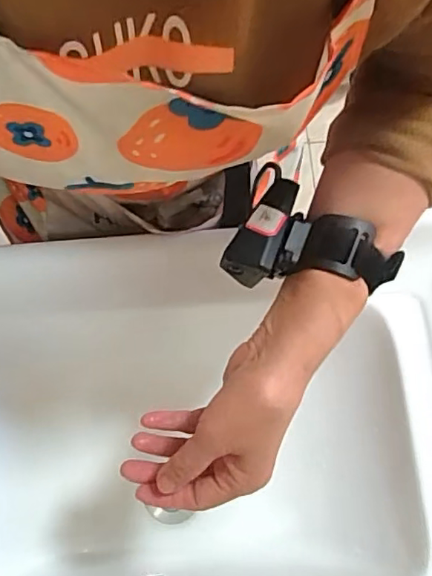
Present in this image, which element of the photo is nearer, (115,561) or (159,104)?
(159,104)

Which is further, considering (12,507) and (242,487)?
(12,507)

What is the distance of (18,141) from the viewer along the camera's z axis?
0.274 meters

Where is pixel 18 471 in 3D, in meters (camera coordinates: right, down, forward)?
(-0.210, 0.197, 0.539)

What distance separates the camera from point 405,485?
0.502m

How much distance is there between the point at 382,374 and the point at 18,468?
384mm

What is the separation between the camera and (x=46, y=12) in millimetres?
205

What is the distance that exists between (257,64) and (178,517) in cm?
47.8

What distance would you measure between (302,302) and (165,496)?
16.0cm

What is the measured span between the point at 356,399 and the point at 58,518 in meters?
0.339

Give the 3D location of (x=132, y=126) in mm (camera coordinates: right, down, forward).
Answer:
(-41, -75, 269)

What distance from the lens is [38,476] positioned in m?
0.550

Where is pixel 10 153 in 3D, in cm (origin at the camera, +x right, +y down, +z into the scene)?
(-10.8, -6.7, 28.5)

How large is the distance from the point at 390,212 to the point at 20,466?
0.437 meters

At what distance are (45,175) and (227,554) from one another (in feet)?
1.533

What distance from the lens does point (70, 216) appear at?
0.540 m

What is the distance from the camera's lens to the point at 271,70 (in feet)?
0.820

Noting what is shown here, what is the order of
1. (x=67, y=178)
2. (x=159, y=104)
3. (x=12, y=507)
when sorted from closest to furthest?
1. (x=159, y=104)
2. (x=67, y=178)
3. (x=12, y=507)

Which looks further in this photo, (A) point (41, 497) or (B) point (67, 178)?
(A) point (41, 497)

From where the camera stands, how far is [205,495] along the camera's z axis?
1.146 feet

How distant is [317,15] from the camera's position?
237 millimetres

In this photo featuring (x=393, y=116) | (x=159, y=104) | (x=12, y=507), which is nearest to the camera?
(x=159, y=104)

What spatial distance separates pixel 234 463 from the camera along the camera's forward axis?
1.100 feet
